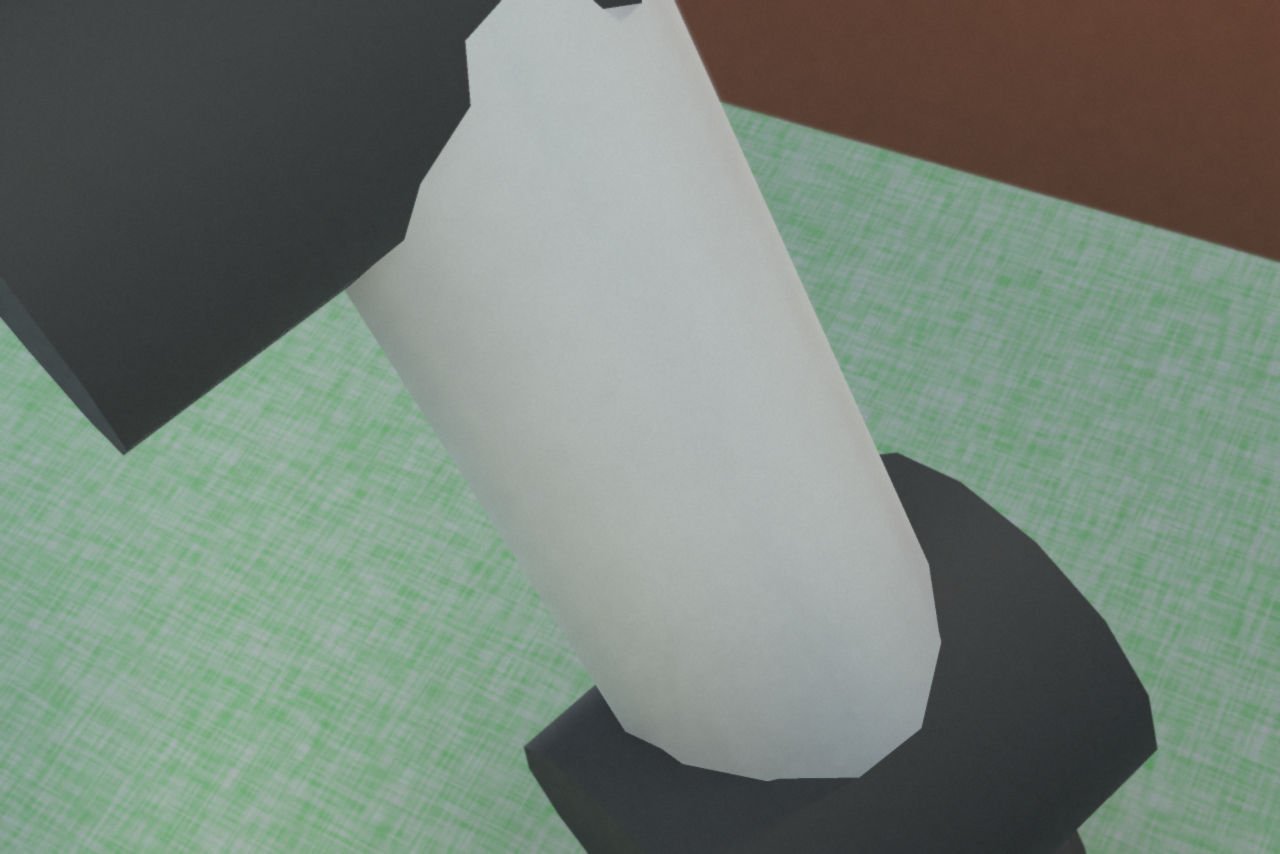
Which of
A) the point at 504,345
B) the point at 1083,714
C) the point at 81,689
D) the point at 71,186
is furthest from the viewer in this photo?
the point at 81,689

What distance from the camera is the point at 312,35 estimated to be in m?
0.231

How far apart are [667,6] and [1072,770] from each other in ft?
0.565

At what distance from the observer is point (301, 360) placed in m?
0.623

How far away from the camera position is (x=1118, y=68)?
3.207 feet

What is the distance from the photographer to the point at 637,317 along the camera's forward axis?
27.5 centimetres

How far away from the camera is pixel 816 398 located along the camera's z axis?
12.04 inches

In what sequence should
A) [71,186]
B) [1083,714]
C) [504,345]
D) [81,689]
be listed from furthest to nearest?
1. [81,689]
2. [1083,714]
3. [504,345]
4. [71,186]

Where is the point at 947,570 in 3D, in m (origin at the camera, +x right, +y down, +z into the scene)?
(0.061, 0.028, 0.351)

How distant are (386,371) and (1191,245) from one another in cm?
27.4

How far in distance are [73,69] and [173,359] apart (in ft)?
0.139

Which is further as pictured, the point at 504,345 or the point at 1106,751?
the point at 1106,751

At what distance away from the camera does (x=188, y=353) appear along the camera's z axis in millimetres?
245

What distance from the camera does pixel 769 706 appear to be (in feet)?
1.058

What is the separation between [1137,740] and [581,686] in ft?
0.693

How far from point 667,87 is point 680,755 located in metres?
0.131

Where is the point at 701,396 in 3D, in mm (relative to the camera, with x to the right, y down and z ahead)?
(10, -5, 286)

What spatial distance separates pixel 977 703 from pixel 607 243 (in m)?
0.130

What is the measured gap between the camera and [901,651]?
332mm

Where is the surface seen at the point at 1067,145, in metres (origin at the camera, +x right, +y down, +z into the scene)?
(0.251, -0.165, 1.047)

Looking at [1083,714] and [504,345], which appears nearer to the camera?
[504,345]

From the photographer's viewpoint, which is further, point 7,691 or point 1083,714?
point 7,691

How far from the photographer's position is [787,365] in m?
0.298
